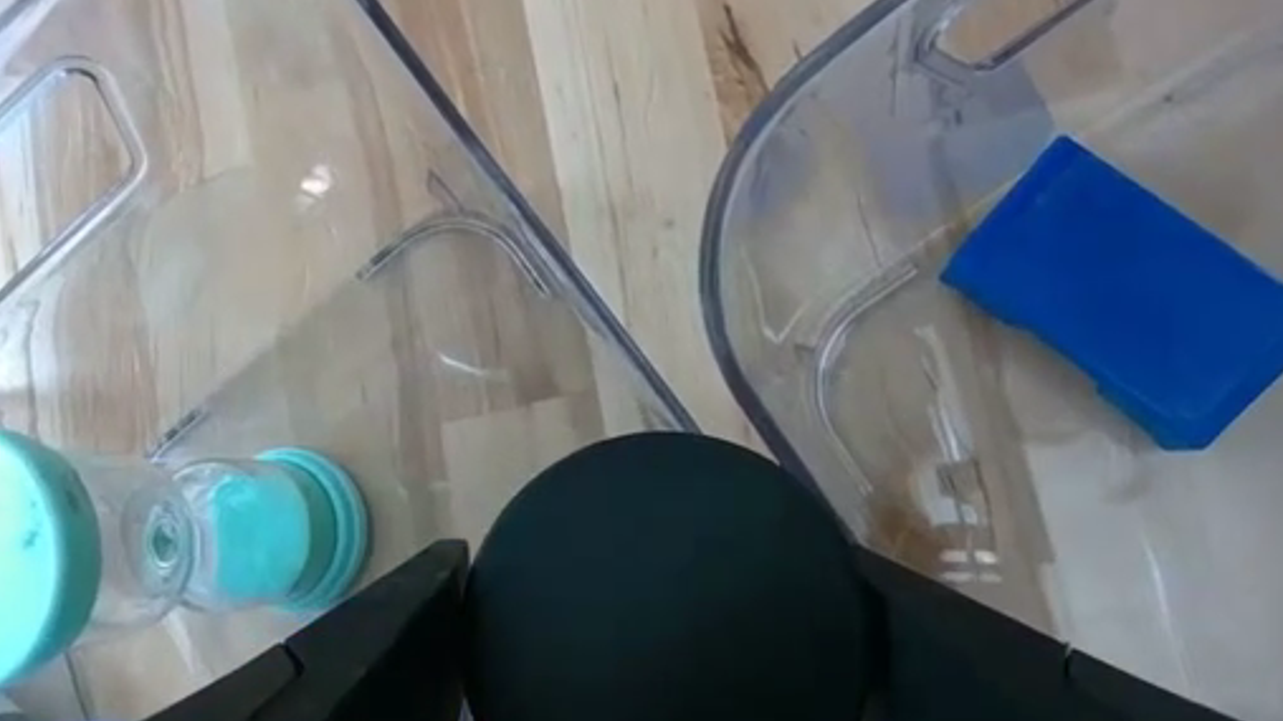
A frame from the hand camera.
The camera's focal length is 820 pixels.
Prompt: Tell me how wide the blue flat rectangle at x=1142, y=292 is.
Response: 3.6cm

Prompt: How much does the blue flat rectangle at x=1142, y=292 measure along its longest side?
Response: 6.4cm

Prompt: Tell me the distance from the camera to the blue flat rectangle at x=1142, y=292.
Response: 16.7cm

